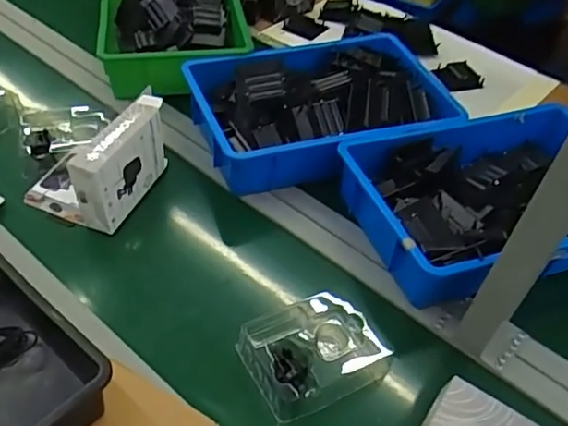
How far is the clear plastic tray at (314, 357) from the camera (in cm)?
71.9
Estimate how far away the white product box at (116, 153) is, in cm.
86.6
